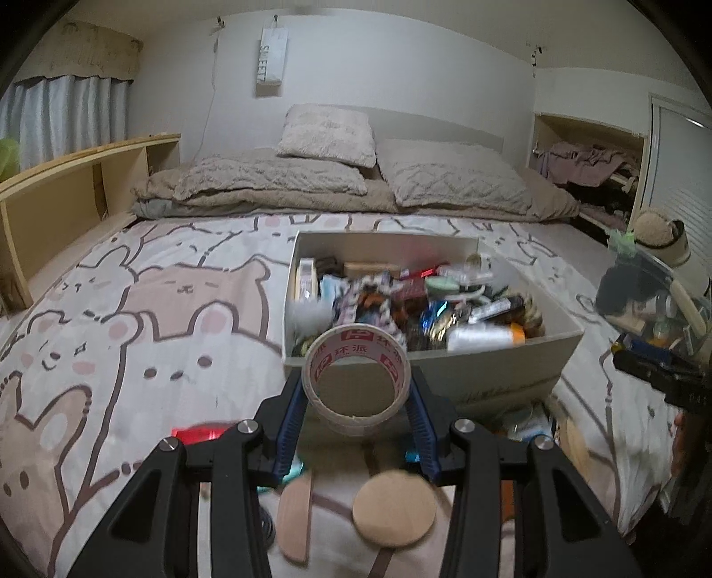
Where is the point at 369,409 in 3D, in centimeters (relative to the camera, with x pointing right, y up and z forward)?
(1.3, -8.5, 21.1)

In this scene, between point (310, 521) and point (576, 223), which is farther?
point (576, 223)

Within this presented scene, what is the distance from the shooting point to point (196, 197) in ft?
2.422

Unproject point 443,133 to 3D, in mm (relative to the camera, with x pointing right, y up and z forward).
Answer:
(465, 882, 1146)

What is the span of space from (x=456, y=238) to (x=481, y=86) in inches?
51.64

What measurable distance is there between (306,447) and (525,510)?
0.725ft

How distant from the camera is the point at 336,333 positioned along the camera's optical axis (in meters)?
0.118

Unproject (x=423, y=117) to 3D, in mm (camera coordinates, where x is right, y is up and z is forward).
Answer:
(350, 928, 1089)

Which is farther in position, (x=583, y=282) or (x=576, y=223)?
(x=576, y=223)

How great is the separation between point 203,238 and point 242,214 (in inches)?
9.08

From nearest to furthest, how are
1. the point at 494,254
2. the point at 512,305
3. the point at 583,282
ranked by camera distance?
the point at 512,305
the point at 494,254
the point at 583,282

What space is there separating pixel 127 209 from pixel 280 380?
101.0cm

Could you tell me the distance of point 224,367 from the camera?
1.010 feet

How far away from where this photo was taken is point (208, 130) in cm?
95.5

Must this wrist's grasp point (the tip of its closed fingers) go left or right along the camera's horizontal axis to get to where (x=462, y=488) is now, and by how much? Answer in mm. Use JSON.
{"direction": "right", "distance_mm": 28}

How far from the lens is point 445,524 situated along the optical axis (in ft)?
0.530

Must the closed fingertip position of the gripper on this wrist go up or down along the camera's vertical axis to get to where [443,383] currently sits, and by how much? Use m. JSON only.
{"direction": "down", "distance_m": 0.029}

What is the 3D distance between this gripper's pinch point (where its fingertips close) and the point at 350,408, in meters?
0.090

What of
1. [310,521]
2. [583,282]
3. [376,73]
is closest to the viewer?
[310,521]

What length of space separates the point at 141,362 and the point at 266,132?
115.9 centimetres

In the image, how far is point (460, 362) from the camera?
7.67 inches

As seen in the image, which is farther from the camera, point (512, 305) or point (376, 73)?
point (376, 73)

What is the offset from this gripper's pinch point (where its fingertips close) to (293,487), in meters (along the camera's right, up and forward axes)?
(-0.049, -0.116, 0.055)

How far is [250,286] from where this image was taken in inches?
18.30

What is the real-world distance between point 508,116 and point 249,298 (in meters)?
1.653

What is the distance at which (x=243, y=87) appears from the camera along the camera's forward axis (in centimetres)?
87.3

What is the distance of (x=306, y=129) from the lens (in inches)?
34.55
